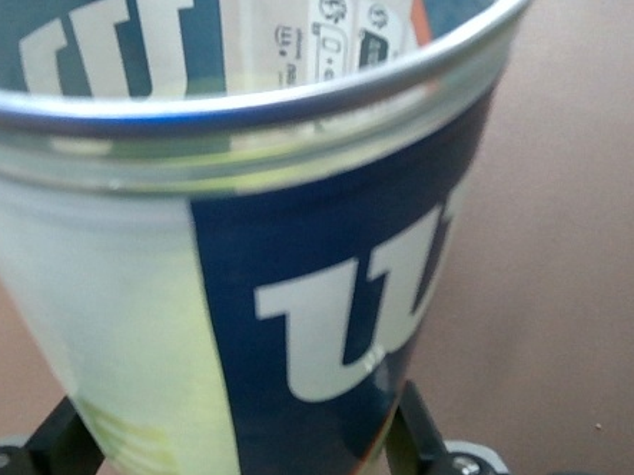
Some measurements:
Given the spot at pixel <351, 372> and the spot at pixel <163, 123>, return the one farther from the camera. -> The spot at pixel <351, 372>.
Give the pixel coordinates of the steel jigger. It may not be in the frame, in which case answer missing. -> missing
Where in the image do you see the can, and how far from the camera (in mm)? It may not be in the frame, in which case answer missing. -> <238, 233>, 64 mm
